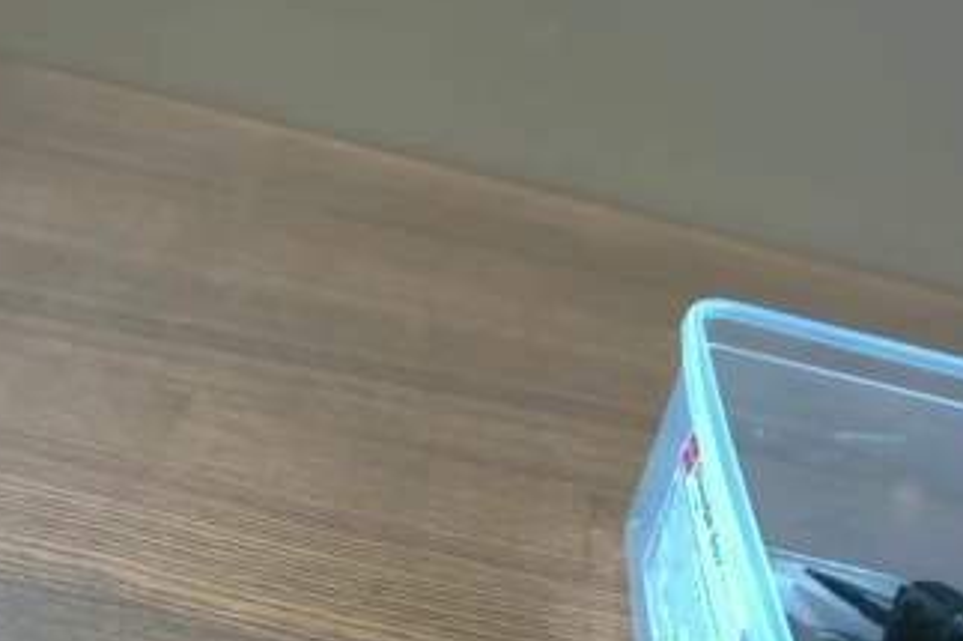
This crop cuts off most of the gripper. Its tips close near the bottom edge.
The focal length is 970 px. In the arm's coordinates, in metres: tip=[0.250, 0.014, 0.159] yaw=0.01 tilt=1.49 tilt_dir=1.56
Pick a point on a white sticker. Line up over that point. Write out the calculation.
White sticker: pixel (699, 553)
Where the gripper would land: below the image
Gap right in the image: about 0.097 m
Gap up in the image: about 0.122 m
Image right, in the arm's axes = (cos(yaw), sin(yaw)) = (cos(0.01), sin(0.01)) = (1.000, 0.010)
Image up, in the arm's axes = (-sin(yaw), cos(yaw)) = (-0.010, 1.000)
Move = gap right * image right + gap up * image up = 0.097 * (1.000, 0.010) + 0.122 * (-0.010, 1.000) = (0.096, 0.123) m
Target = tip + move = (0.250, 0.014) + (0.096, 0.123) = (0.346, 0.137) m
Distance to move = sqrt(0.096^2 + 0.123^2) = 0.156 m
Lined up before moving (within 0.02 m)? 0.156 >= 0.02, so no
